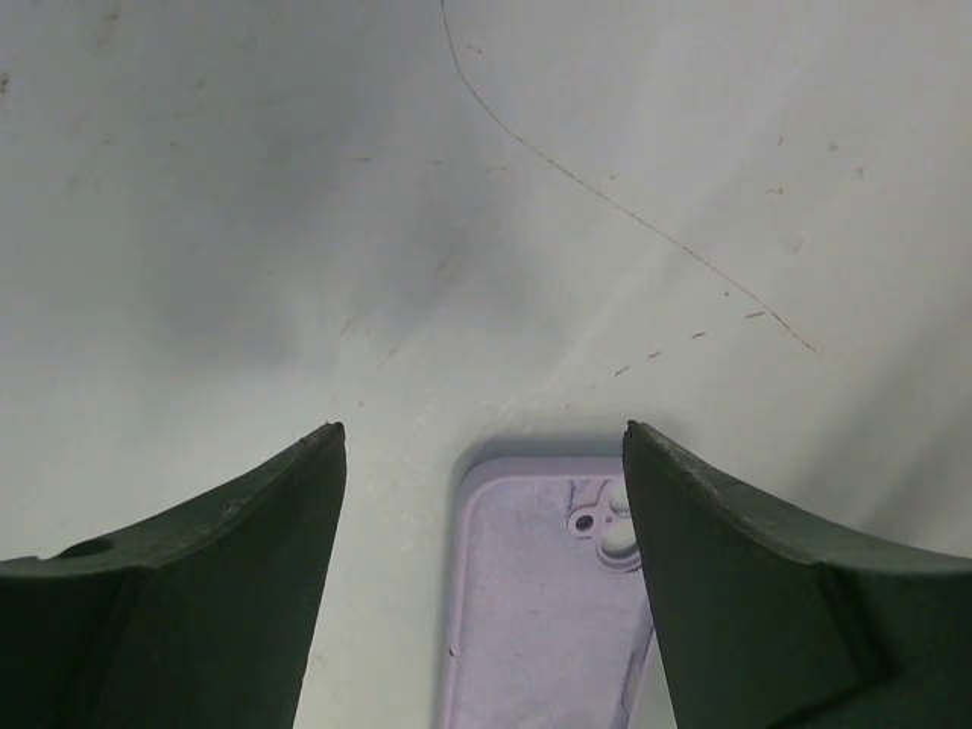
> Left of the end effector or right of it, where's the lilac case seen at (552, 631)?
right
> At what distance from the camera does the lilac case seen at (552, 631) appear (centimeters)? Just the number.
22.6
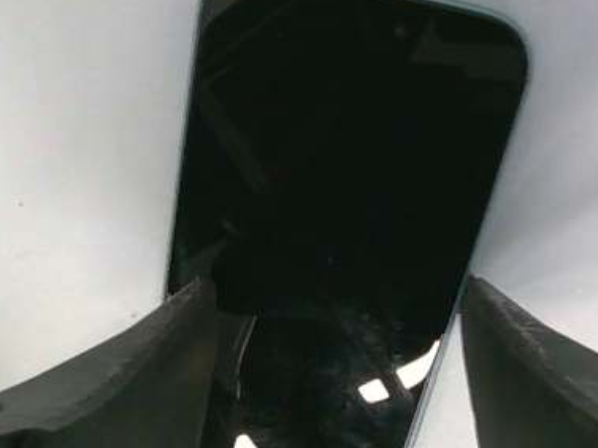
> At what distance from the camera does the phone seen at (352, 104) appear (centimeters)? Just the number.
13.7
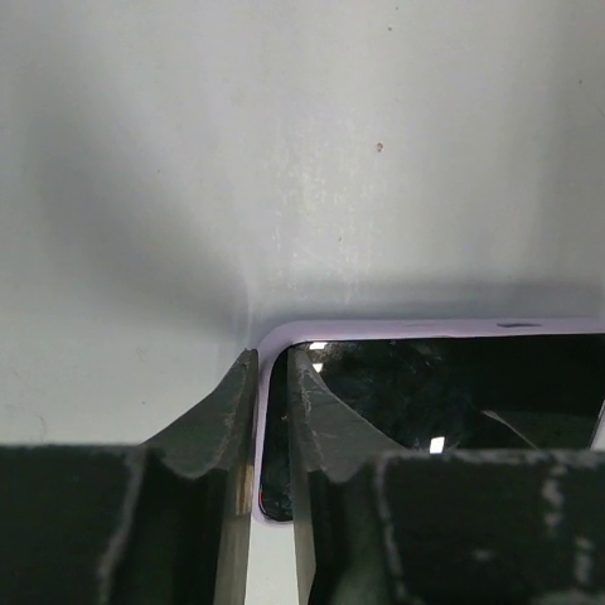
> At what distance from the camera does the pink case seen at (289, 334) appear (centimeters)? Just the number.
15.3
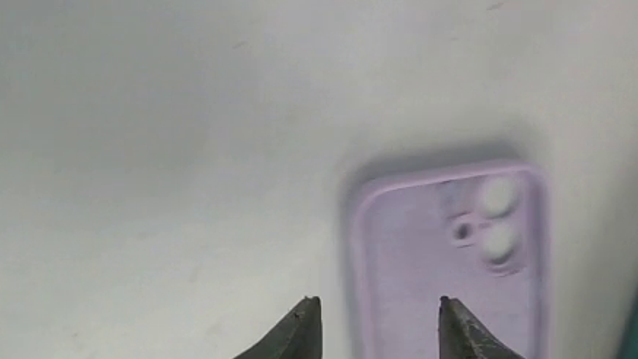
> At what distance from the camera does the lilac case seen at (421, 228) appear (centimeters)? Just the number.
20.3
